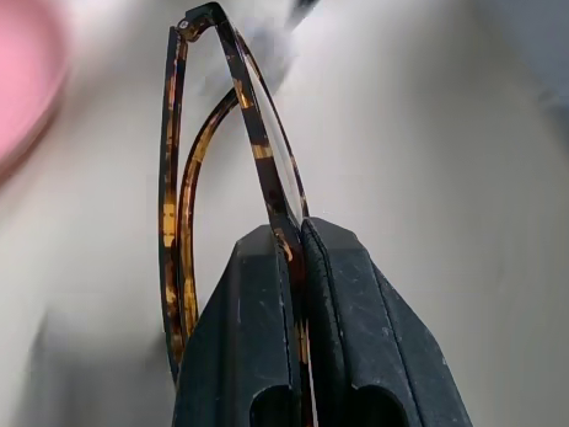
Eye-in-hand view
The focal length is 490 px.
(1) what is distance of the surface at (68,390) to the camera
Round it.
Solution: around 18 cm
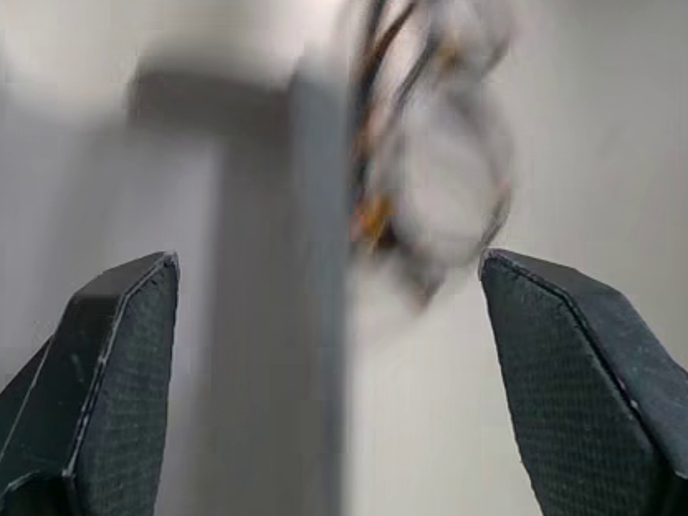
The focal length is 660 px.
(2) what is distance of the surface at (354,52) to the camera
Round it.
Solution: around 20 cm
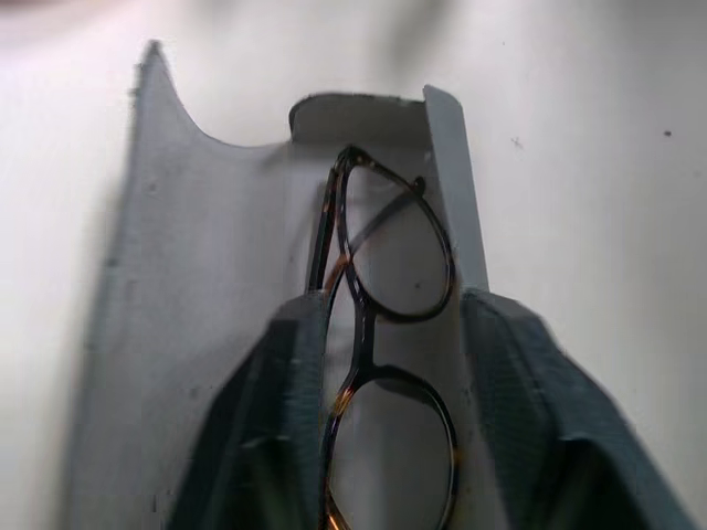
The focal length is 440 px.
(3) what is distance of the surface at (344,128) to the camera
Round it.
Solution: around 15 cm
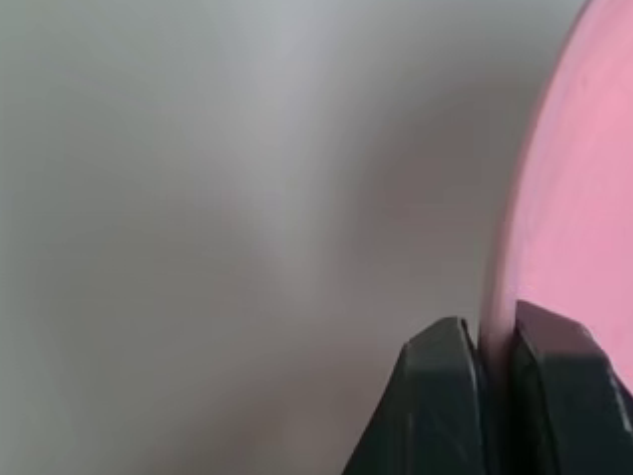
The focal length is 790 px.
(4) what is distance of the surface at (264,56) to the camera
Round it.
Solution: around 20 cm
